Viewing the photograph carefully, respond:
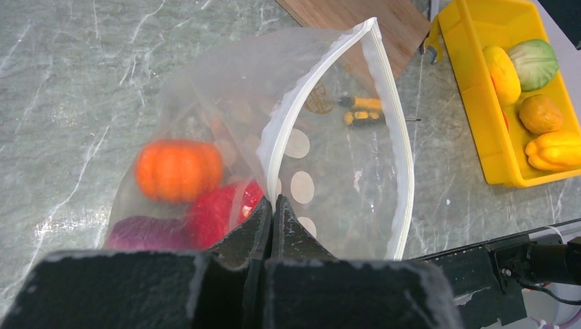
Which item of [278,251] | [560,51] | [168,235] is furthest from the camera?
[560,51]

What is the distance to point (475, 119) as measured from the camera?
1.723 ft

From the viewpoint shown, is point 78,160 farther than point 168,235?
Yes

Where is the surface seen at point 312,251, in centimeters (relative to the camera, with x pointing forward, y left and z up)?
(7.9, -0.6, -2.3)

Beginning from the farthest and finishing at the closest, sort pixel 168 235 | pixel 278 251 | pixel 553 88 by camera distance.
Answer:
pixel 553 88
pixel 168 235
pixel 278 251

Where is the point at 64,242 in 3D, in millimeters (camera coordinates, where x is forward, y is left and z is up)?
(276, 213, -72)

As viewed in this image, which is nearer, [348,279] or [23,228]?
[348,279]

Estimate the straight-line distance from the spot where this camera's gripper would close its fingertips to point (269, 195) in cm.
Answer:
1.9

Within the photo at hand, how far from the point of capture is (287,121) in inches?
5.12

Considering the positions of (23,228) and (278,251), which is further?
(23,228)

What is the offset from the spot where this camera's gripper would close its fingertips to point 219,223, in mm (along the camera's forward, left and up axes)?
(100, 53, -30)

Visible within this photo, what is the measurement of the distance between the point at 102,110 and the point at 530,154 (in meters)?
0.716

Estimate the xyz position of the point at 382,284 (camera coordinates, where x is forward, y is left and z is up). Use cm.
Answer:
(3.2, -1.0, -1.3)

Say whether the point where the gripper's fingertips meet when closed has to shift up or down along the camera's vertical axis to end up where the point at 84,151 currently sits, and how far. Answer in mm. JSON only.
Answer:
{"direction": "up", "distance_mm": 32}

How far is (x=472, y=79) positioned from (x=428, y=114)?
107mm

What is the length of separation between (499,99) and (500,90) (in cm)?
1.5

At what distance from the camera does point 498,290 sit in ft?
1.552

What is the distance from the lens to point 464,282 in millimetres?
451

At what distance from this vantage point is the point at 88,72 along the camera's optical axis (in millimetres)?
317

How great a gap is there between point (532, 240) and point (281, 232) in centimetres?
63.1

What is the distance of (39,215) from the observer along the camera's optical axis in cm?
27.4

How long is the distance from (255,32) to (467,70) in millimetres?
386

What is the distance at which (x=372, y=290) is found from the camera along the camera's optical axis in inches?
1.24

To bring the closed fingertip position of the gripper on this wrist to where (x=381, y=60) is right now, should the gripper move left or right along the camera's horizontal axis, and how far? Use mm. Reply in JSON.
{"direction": "right", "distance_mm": 59}

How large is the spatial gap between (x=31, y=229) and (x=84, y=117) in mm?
118

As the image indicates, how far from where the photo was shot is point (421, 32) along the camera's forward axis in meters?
0.532

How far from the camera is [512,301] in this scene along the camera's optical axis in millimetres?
479
